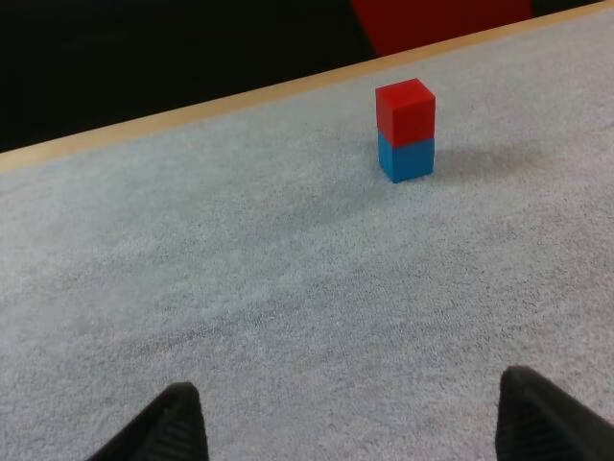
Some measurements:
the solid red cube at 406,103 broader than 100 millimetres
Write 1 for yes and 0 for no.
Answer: 0
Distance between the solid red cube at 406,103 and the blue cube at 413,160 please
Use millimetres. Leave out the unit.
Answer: 58
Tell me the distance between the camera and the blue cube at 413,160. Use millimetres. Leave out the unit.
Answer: 530
